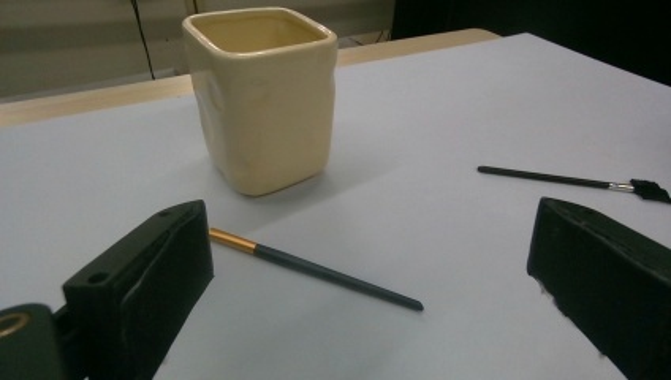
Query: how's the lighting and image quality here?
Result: The light is fairly dim and the image is a bit soft and grainy, but the main objects are still clear.
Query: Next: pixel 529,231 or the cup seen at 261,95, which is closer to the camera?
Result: Looks like the cup seen at 261,95.
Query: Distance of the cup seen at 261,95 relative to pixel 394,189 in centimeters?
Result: They're about 13.2 centimetres apart.
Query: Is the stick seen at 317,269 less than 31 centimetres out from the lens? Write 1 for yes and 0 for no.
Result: 1
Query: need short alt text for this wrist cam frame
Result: Cream cup and two brushes on a white tabletop
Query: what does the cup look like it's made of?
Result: It looks like glazed ceramic.
